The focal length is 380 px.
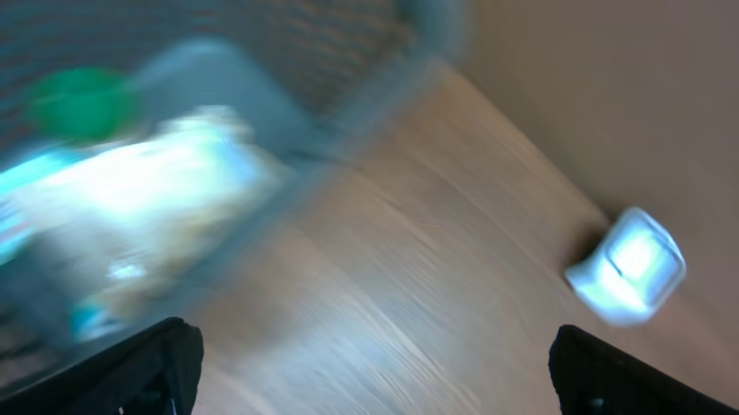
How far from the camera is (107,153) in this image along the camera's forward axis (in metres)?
0.365

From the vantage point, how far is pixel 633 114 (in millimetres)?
494

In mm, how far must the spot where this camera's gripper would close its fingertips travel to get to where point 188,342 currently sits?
47

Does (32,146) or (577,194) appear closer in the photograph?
(32,146)

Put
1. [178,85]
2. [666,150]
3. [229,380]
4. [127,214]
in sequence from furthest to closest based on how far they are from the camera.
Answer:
[666,150] → [178,85] → [229,380] → [127,214]

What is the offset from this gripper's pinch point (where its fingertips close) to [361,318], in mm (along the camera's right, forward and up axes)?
(-10, 369, -103)

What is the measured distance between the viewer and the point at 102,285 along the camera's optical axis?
35.0 cm

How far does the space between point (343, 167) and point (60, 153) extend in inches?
12.09

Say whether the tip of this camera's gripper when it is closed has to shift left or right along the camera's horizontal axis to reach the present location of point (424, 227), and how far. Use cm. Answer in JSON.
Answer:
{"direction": "right", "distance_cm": 7.6}

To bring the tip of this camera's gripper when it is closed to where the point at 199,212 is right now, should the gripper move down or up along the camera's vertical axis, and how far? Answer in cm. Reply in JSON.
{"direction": "up", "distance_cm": 3.0}

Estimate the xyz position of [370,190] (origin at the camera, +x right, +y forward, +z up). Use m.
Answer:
(-0.001, 0.514, 0.024)

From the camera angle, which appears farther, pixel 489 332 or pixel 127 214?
pixel 489 332

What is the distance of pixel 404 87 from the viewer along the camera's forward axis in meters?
0.576

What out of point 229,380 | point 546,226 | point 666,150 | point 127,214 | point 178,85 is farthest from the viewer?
point 546,226

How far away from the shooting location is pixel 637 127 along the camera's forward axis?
501 mm

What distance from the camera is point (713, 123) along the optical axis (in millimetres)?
436

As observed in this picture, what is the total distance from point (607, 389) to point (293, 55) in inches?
17.17

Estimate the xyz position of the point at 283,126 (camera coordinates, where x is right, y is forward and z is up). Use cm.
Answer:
(-10.9, 46.9, 10.3)

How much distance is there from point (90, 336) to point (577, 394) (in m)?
0.399

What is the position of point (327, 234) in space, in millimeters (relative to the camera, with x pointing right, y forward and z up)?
(-55, 481, -33)

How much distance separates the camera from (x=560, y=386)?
0.299 feet

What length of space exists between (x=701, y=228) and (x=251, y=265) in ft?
2.022

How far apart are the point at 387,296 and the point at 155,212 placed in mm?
282

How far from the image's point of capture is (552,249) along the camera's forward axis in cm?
57.5

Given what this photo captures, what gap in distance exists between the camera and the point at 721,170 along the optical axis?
0.461m

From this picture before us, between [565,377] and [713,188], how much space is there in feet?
1.844

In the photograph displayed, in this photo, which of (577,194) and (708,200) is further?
(577,194)
